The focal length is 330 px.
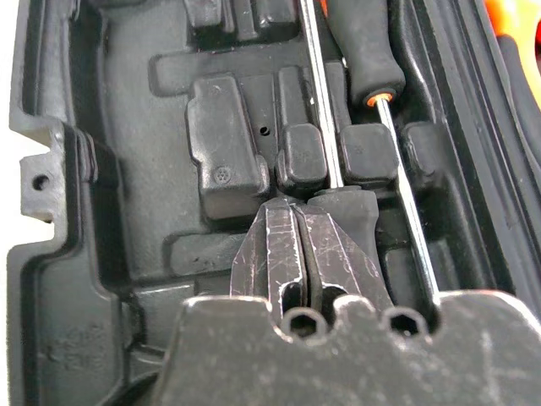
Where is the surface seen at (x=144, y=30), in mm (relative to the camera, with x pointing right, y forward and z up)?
(-52, 139, 70)

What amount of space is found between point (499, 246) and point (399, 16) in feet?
0.29

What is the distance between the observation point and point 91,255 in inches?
3.95

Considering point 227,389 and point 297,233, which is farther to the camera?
point 297,233

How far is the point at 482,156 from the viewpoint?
4.11 inches

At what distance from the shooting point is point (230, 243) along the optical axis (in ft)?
0.39

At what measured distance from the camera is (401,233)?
0.11 meters

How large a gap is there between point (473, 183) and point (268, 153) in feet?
0.22

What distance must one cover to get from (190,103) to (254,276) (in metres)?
0.07

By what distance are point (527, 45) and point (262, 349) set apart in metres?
0.14

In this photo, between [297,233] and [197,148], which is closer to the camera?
[297,233]

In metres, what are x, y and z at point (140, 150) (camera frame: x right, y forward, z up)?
(-0.048, 0.126, 0.019)

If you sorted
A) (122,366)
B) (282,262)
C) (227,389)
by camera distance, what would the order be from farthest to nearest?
(122,366) > (282,262) > (227,389)

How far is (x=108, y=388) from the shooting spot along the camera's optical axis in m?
0.09

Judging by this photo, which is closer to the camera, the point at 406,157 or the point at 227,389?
the point at 227,389

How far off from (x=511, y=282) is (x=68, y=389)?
12.8cm

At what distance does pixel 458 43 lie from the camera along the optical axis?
4.55 inches

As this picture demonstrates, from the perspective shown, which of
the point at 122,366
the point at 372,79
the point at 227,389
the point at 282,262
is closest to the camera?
the point at 227,389

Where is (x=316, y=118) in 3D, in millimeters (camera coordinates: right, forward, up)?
(16, 115, 28)

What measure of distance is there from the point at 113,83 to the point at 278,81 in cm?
6.6

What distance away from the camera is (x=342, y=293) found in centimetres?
6.3

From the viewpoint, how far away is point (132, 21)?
139mm

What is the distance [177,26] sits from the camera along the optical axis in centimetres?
13.9
